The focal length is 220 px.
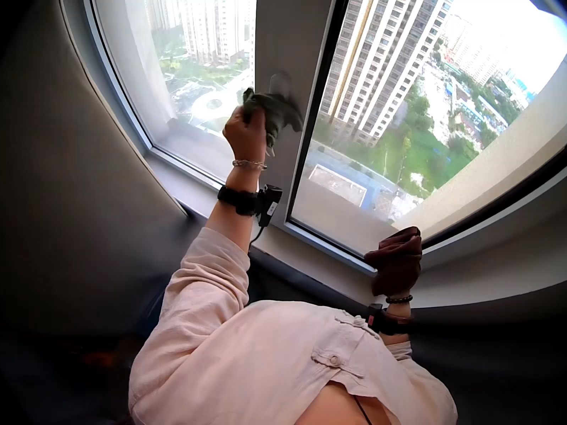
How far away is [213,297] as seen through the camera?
0.242 m

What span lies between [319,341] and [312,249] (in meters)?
0.602

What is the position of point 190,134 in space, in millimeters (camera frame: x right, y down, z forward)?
(-504, -425, 1045)

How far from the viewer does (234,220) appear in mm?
318

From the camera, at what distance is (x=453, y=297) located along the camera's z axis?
1.472ft

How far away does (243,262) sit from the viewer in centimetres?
32.9

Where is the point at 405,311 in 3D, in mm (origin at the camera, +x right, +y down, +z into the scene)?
(234, 191, 342)

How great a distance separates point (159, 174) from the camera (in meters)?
0.912

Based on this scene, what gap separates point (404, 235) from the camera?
403 millimetres

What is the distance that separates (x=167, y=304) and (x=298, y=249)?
2.028 ft

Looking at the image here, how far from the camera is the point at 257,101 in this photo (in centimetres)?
29.6

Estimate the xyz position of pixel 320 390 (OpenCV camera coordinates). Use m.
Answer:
(0.035, 0.180, 0.163)

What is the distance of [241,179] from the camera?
320 mm

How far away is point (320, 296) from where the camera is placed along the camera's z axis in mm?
1057
